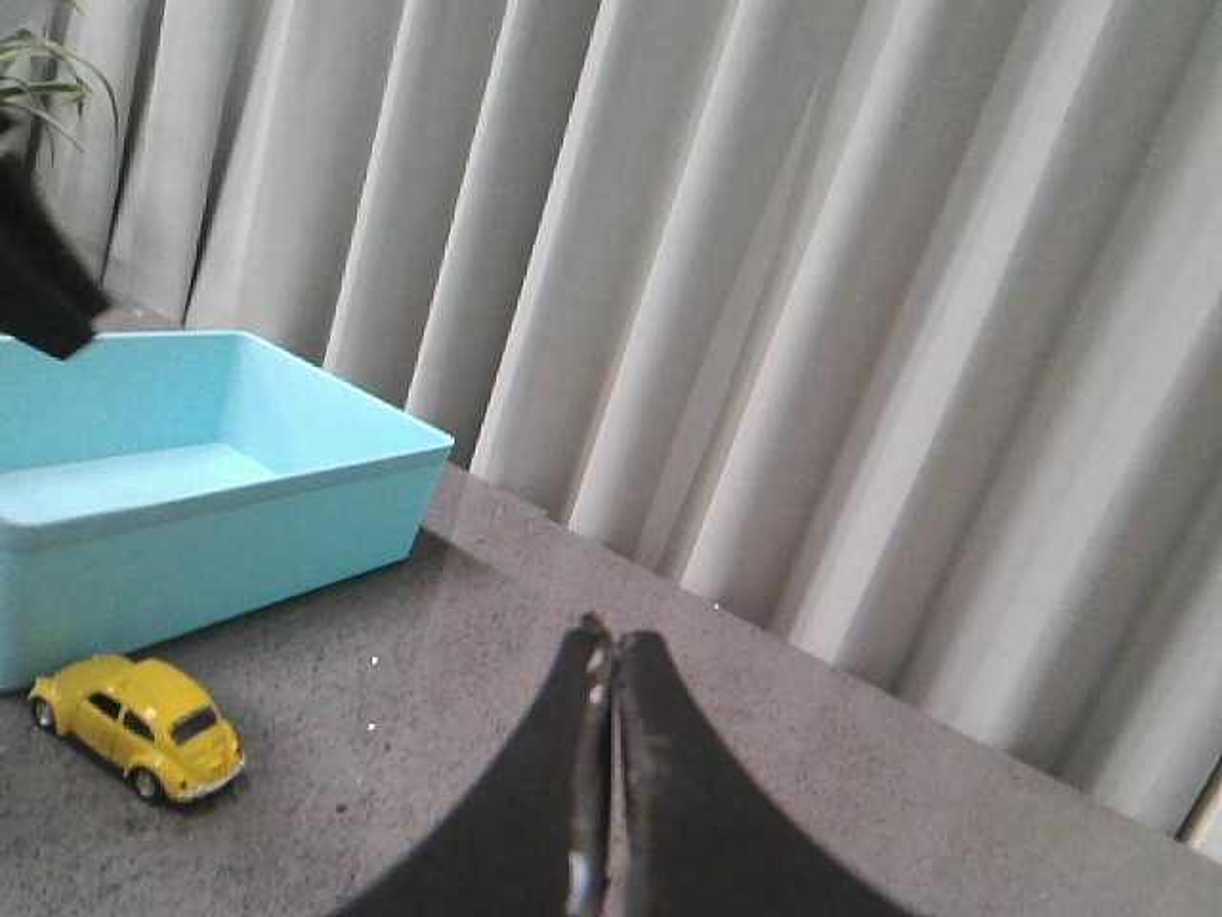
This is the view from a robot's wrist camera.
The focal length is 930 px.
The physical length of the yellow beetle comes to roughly 0.10m.
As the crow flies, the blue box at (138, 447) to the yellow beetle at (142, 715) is 0.37m.
